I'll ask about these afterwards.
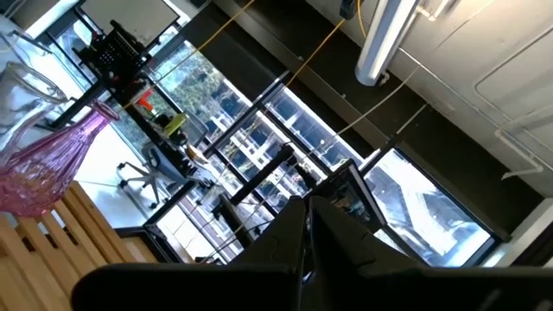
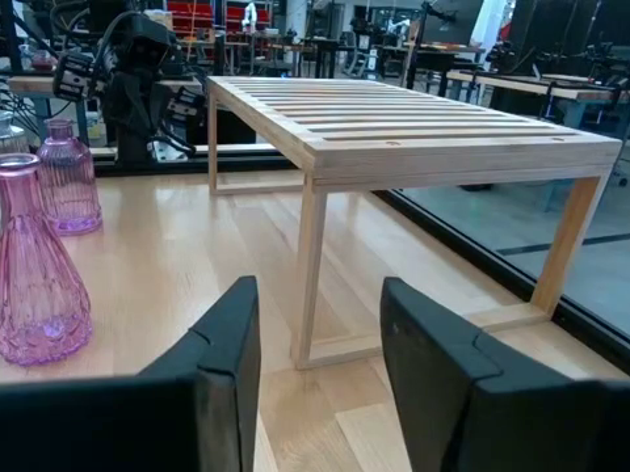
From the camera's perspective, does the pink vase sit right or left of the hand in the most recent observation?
left
